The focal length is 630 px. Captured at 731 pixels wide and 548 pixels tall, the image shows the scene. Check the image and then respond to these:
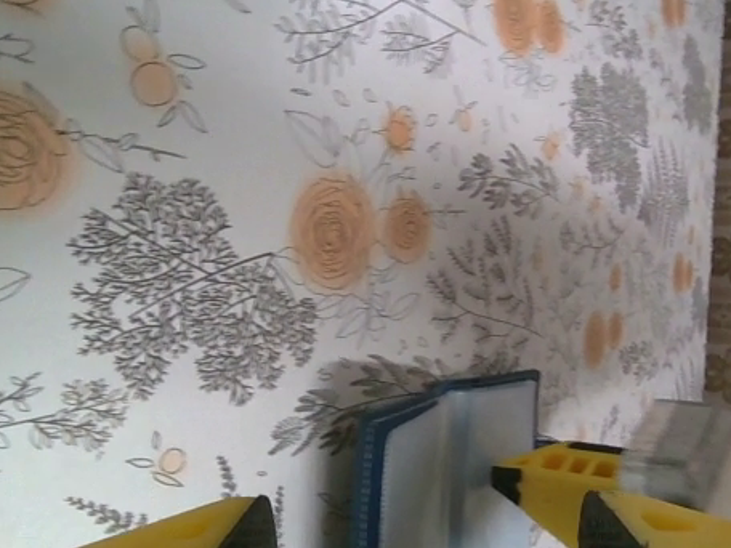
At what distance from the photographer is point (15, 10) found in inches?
5.71

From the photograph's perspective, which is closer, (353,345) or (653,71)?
(353,345)

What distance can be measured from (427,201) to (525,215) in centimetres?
9.0

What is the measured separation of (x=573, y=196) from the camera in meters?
0.378

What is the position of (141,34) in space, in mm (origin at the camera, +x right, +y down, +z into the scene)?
(-57, -62, 167)

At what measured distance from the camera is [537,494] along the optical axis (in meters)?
0.270

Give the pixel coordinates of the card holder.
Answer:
[380, 534]

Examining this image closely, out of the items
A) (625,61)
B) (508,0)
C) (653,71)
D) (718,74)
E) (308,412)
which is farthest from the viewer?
(718,74)

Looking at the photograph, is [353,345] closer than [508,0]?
Yes

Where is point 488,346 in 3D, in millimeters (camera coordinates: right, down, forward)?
(61, 36, 306)

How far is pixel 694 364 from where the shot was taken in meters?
0.635

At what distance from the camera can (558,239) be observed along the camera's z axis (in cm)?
36.4

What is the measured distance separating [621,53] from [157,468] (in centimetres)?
40.8

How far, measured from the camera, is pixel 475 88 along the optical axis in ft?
0.944

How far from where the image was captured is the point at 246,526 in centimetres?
8.1

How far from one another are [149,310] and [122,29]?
7.2cm

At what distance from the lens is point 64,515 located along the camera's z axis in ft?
0.510

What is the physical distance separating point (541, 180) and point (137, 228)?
238mm
